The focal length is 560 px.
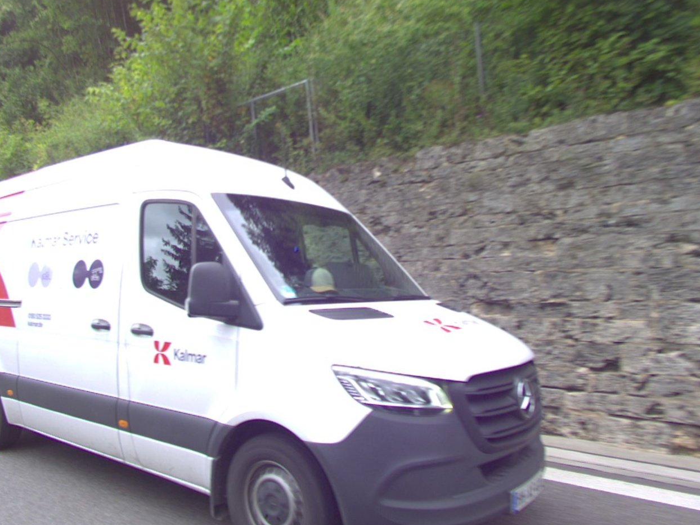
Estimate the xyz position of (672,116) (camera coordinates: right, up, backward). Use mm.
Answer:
(2997, 1336, -5762)

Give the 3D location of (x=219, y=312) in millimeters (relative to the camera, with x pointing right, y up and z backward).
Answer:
(-957, -352, -3975)

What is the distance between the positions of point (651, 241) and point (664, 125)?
3.62ft

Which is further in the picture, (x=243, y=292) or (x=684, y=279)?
(x=684, y=279)

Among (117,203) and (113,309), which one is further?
(117,203)

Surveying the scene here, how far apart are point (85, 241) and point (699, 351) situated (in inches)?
200

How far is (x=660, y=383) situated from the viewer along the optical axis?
516cm

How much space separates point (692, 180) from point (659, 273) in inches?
33.7

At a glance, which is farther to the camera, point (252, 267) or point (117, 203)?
point (252, 267)

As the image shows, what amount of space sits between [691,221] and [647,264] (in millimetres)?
502

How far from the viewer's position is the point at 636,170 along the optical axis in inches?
228

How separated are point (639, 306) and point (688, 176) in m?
1.23

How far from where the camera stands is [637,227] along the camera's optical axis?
562cm

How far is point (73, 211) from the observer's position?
14.5ft

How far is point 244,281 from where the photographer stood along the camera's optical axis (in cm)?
523

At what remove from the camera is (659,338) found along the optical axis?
5.25 metres

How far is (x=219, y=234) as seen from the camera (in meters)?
5.57

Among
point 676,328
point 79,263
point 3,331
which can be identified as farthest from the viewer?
point 676,328

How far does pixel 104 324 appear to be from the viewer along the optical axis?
380 cm

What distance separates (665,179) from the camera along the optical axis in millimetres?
5589

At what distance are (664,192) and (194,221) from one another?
4391mm

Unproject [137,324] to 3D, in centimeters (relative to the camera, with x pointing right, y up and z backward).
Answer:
(-145, -41, -367)

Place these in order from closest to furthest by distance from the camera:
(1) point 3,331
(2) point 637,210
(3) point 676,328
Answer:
(1) point 3,331, (3) point 676,328, (2) point 637,210
